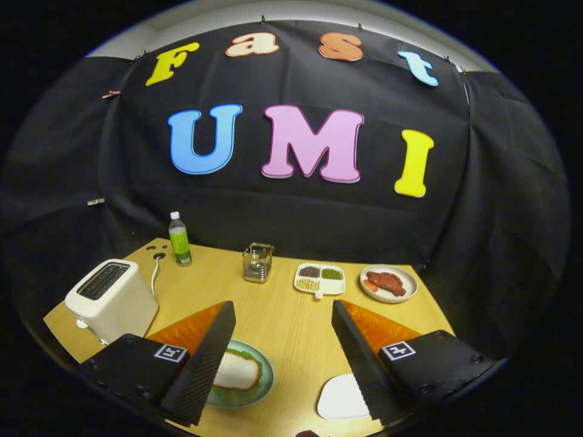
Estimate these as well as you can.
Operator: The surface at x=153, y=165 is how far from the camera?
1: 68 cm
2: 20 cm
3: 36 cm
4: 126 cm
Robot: 1
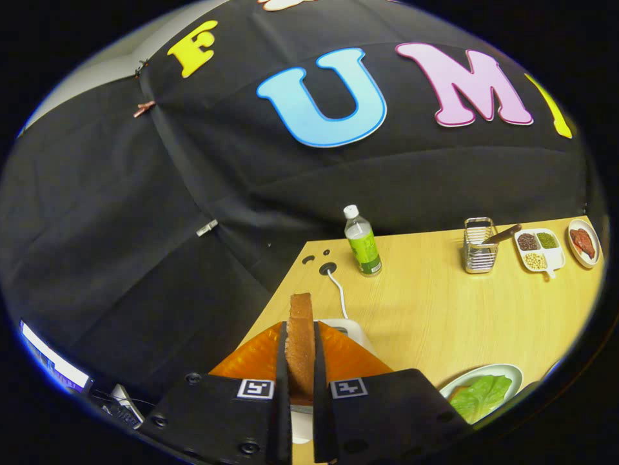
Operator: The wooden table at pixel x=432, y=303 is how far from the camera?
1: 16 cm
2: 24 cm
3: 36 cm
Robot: 3
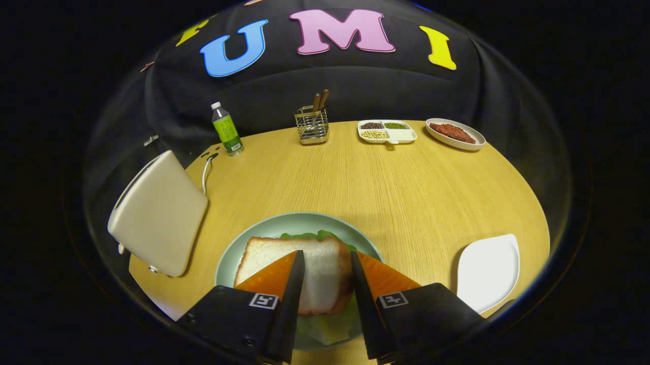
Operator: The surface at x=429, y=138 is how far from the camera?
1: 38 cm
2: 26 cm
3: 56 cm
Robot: 1
